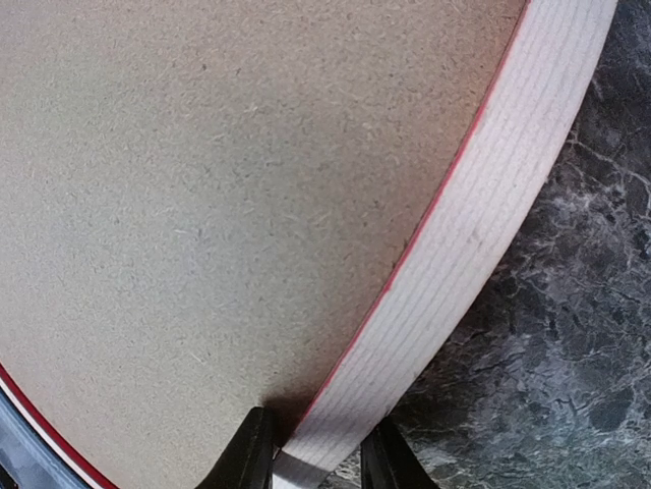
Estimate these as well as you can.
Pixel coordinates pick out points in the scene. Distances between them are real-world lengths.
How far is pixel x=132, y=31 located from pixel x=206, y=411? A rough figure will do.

117 millimetres

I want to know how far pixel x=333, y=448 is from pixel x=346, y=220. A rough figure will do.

I'd say 57 millimetres.

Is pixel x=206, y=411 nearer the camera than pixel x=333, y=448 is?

No.

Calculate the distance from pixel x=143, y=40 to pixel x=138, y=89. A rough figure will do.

I'd say 14 millimetres.

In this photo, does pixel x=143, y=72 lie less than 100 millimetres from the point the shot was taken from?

Yes.

